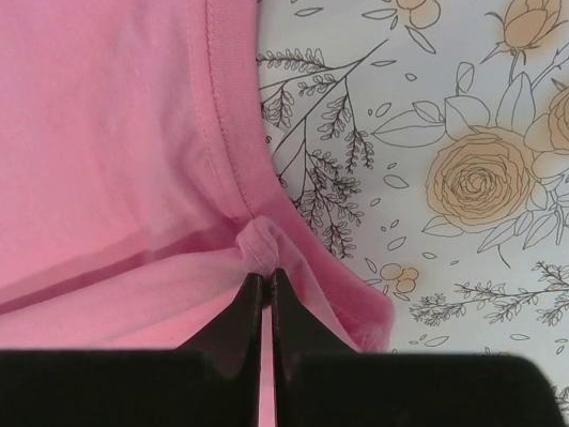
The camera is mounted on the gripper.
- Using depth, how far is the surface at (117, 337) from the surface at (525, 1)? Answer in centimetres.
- roughly 21.2 cm
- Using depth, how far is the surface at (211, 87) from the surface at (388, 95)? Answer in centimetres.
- roughly 6.4 cm
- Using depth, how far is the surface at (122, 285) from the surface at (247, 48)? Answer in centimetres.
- roughly 11.6 cm
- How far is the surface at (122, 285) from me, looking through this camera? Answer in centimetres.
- roughly 18.9 cm
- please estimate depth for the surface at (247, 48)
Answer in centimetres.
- roughly 14.7 cm
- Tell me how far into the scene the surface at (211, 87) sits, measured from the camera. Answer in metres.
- roughly 0.153 m
